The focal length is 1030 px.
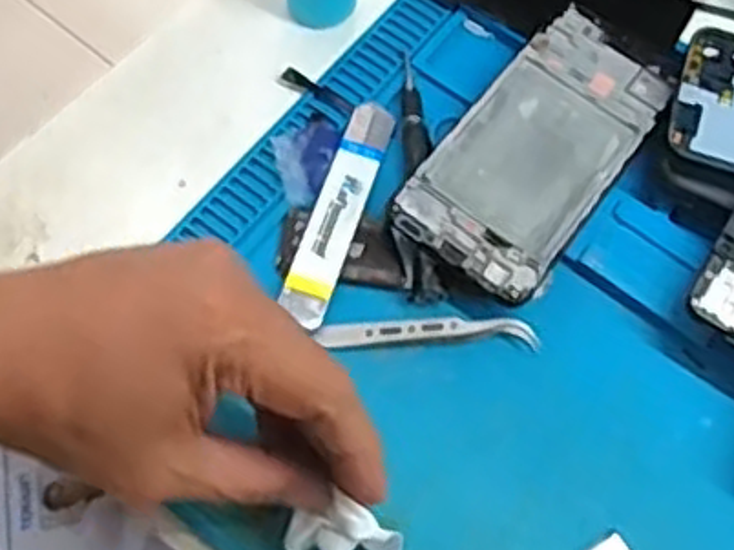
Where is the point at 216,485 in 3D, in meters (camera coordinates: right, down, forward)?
(-0.051, 0.071, 0.364)

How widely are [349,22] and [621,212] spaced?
0.168m

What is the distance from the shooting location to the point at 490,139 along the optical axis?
0.471 m

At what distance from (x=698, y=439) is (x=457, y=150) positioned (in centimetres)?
16.1

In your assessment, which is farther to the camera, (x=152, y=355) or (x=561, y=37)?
(x=561, y=37)

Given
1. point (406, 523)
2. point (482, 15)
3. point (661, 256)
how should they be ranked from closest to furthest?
1. point (406, 523)
2. point (661, 256)
3. point (482, 15)

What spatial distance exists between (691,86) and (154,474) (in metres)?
0.295

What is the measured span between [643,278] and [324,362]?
0.585ft

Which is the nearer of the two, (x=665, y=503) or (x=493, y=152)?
(x=665, y=503)

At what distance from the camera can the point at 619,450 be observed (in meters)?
0.433

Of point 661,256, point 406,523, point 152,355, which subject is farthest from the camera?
point 661,256

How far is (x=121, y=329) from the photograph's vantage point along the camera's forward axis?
334 mm

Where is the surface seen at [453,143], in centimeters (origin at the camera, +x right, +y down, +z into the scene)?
(4.0, -6.0, 46.9)

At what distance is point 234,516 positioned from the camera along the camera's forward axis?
42.3 cm

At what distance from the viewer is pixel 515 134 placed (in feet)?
1.555

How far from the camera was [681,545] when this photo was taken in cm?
42.0

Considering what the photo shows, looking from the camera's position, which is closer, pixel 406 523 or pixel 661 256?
pixel 406 523

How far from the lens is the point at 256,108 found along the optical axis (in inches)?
19.68

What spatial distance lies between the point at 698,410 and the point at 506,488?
91 millimetres

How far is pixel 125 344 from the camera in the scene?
1.091 ft

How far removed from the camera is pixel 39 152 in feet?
1.589

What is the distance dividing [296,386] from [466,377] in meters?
0.123

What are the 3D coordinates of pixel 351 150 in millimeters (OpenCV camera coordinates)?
(-7, -59, 485)
